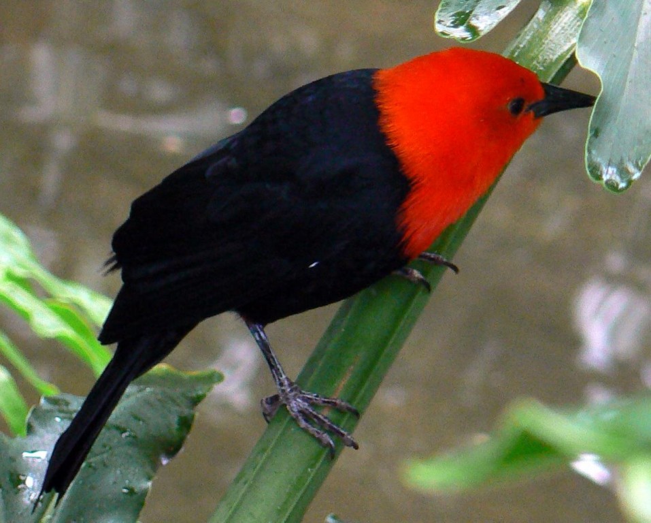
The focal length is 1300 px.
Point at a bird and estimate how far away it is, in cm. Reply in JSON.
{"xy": [308, 214], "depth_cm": 43.2}
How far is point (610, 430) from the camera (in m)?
0.206
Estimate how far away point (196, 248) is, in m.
0.439
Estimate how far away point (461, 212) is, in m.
0.426
